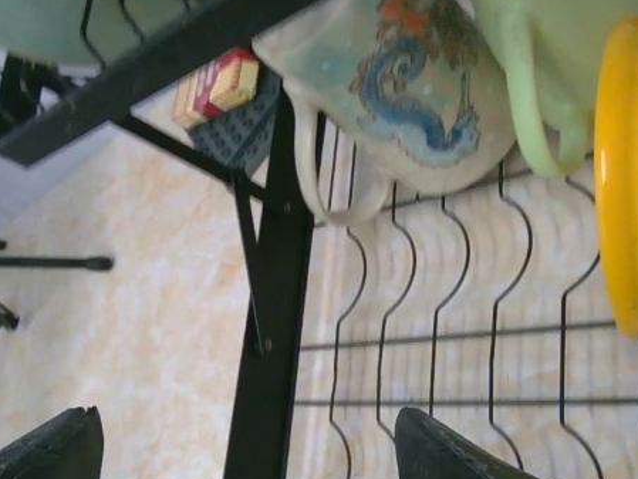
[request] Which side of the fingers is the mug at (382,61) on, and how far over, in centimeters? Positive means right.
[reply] +6.1
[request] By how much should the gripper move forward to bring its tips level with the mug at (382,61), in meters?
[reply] 0.194
